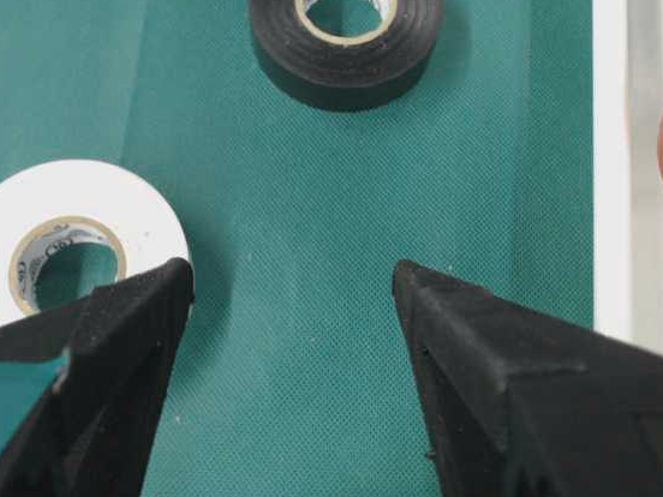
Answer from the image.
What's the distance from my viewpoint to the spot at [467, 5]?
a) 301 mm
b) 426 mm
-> a
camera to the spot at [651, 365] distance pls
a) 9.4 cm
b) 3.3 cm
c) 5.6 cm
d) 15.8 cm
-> a
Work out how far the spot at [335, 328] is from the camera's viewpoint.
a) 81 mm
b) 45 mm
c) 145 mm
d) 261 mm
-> d
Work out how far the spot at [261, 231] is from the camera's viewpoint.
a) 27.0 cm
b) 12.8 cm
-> a
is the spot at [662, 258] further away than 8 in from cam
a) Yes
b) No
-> a
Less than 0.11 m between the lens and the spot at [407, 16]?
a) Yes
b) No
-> b
